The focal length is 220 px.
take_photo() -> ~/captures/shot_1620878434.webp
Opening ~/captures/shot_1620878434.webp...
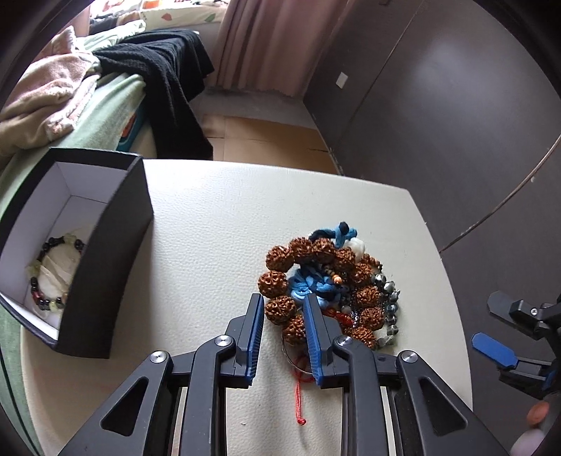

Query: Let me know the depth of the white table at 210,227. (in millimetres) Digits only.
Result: 156
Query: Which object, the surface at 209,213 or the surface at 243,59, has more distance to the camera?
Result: surface at 243,59
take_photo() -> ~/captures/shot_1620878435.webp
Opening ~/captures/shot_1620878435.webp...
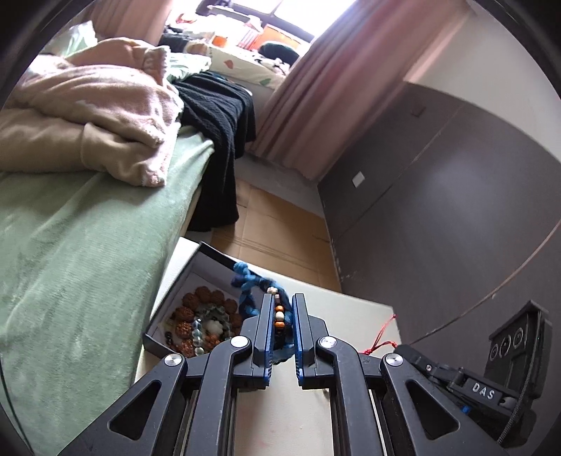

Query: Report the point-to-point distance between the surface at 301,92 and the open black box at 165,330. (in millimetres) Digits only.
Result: 1422
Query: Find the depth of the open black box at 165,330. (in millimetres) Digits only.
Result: 177
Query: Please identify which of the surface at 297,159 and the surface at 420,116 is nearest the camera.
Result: surface at 420,116
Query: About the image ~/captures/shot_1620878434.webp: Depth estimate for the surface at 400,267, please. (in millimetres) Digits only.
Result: 194
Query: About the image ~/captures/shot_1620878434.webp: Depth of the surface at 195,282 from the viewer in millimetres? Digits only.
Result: 133
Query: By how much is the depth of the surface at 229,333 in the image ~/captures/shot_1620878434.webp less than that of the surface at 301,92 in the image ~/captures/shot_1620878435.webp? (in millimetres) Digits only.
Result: 1034
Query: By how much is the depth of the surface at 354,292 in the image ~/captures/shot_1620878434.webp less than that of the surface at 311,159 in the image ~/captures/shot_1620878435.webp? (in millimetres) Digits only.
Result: 1367
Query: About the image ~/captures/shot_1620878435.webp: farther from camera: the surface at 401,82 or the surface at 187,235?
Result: surface at 401,82
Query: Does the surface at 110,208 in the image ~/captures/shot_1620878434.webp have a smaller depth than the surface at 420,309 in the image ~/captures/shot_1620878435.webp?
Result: Yes
